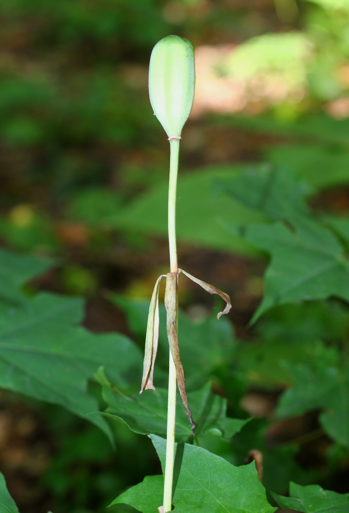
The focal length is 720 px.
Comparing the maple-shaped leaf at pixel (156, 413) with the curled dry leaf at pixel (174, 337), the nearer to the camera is the curled dry leaf.
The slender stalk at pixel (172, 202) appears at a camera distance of twenty-nine centimetres.
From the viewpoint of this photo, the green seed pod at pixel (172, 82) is twenty-nine centimetres away.
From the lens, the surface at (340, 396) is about fifty-one centimetres away.
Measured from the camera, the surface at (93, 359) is forty-seven centimetres away.
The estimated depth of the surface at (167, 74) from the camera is twenty-nine centimetres.
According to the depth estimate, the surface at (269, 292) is forty-nine centimetres from the camera.
